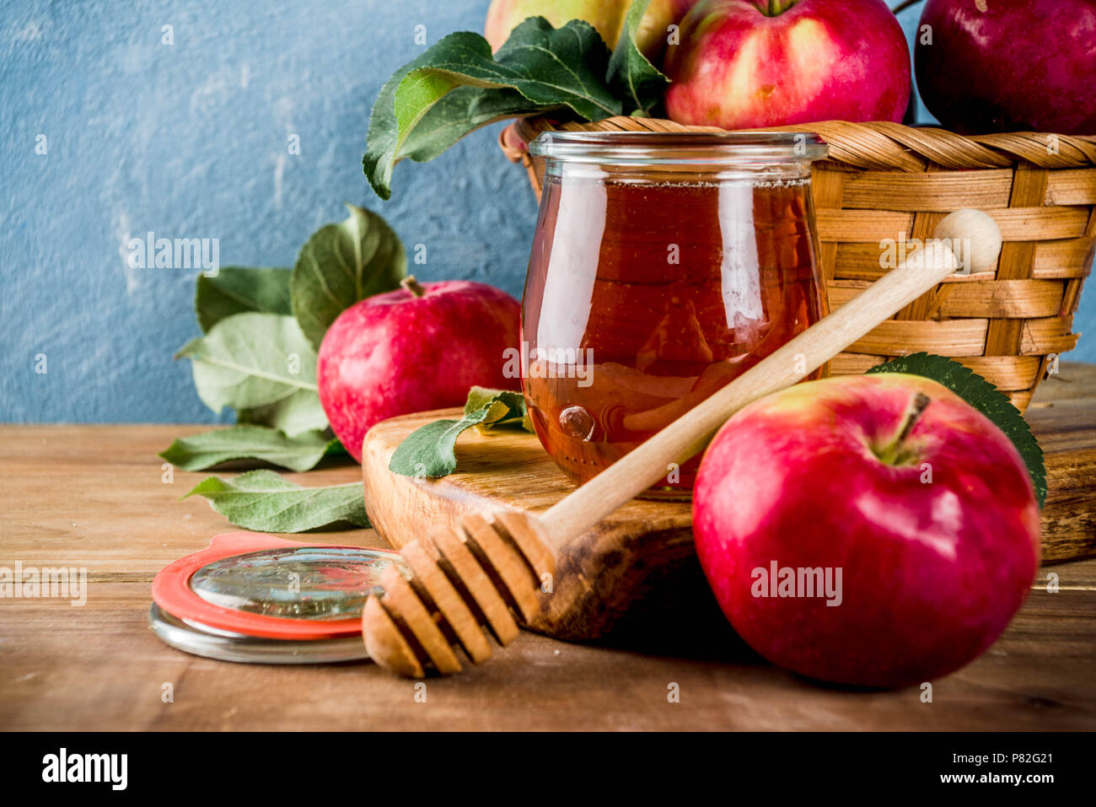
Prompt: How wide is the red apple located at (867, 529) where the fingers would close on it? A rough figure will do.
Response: About 3 in.

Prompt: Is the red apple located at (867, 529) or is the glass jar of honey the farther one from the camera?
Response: The glass jar of honey.

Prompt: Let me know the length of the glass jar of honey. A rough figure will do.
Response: About 3 in.

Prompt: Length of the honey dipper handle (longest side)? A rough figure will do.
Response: About 5 in.

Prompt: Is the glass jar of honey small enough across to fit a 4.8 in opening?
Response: Yep.

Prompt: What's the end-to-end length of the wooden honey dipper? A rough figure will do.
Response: About 6 in.

